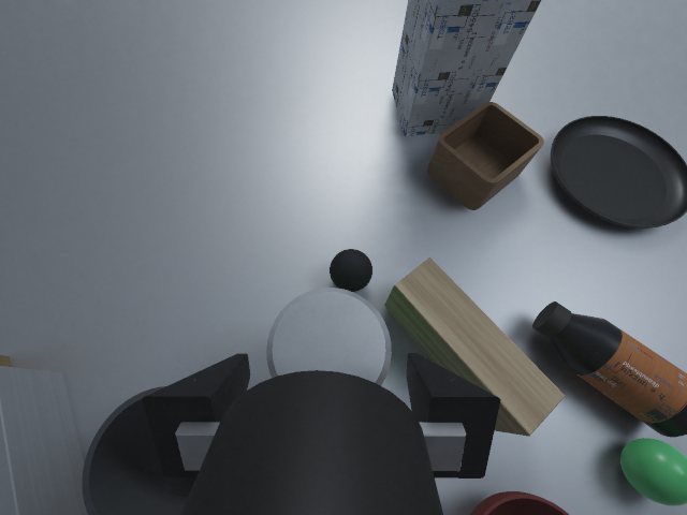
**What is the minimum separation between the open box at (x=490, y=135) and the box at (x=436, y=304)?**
4.2in

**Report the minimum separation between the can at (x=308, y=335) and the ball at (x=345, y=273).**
1.1in

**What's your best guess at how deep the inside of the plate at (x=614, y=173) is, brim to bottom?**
0.5in

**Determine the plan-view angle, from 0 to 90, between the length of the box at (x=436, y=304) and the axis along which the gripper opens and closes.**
51 deg

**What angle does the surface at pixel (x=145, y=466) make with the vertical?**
12 deg

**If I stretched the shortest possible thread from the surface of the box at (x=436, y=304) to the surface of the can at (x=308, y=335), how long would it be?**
1.4in

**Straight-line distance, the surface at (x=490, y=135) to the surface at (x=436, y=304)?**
9.4in

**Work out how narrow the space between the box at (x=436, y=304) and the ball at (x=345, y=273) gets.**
0.9in

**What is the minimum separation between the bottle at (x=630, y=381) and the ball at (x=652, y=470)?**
0.2in

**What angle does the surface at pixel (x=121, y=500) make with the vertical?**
7 deg

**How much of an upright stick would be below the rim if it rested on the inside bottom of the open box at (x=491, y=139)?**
1.7in

